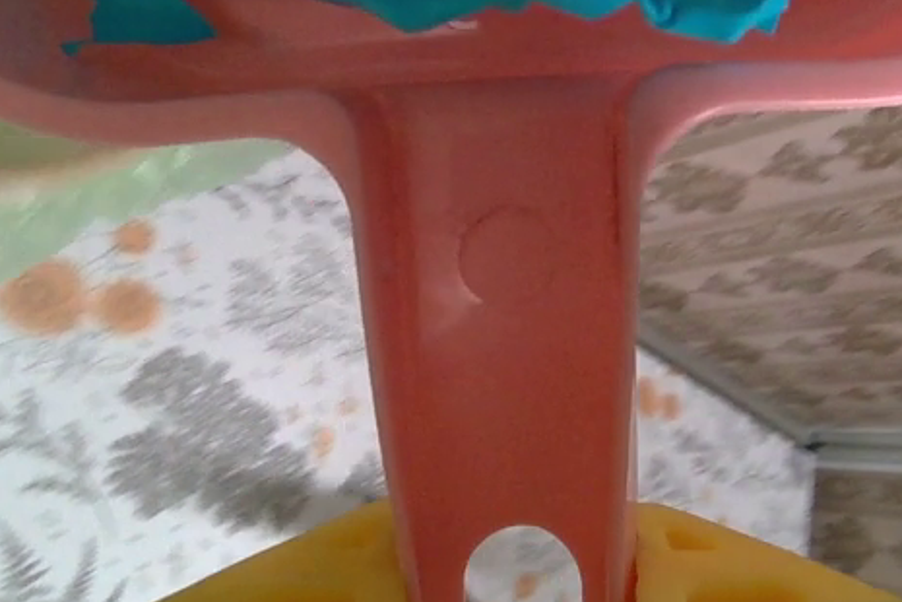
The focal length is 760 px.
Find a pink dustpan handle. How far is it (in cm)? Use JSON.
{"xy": [493, 189], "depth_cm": 6.6}
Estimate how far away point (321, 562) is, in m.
0.076
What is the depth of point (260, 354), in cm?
45.4
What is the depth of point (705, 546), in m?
0.079
